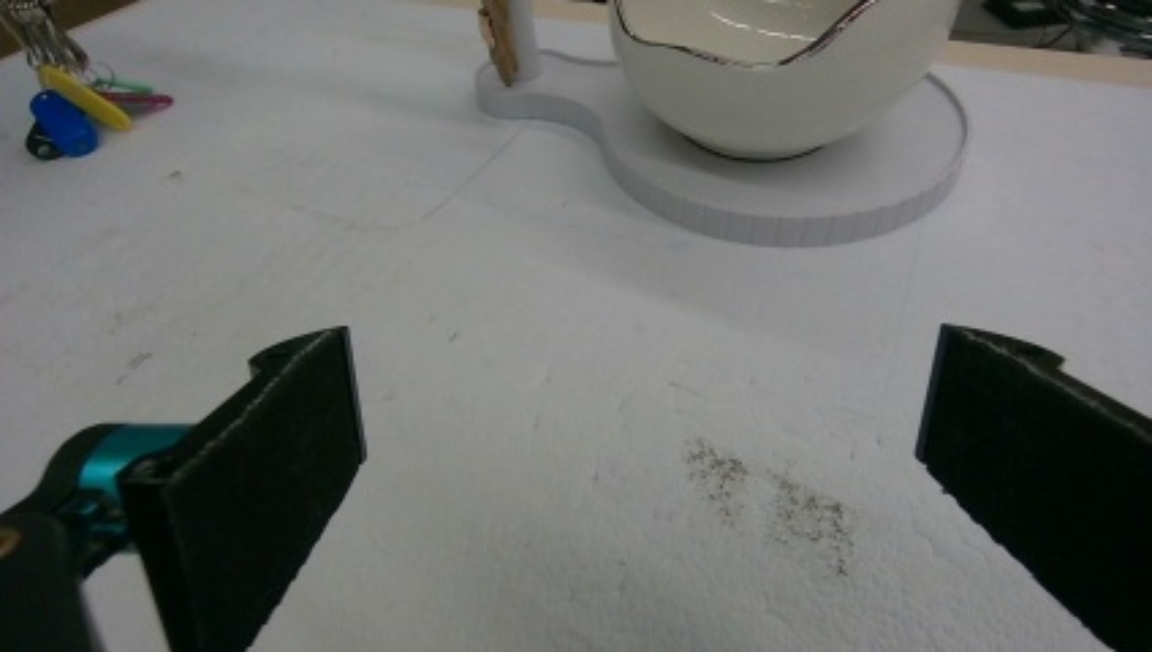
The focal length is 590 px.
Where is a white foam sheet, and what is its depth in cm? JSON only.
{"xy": [645, 484], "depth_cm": 17.8}
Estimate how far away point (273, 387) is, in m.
0.070
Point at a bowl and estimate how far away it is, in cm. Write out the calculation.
Location: (764, 74)
Opposite edges: (628, 80), (919, 80)
Apparent span = 919 - 628 = 291 px
Physical span: about 11.0 cm
Distance from the camera = focal length * physical span / apparent span = 590 * 11.0 / 291 = 22.3 cm
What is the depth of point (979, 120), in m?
0.289
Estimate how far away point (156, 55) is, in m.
0.453
